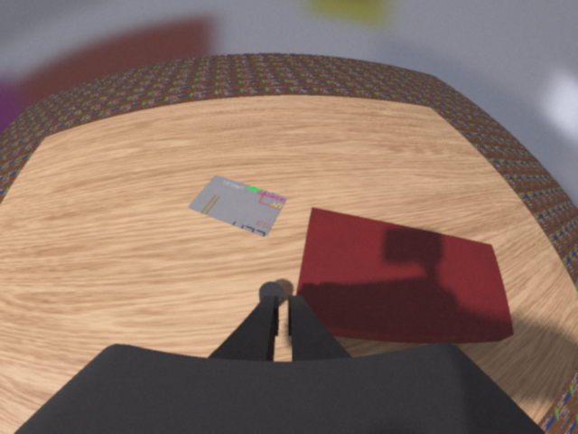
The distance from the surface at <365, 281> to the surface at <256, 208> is 12cm.
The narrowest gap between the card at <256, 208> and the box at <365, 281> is 3cm.
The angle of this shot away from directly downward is 41°.
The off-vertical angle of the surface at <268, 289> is 90°.
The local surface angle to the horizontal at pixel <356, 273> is 0°.
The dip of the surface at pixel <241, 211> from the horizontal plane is 0°.
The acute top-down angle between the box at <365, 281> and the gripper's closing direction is 11°.
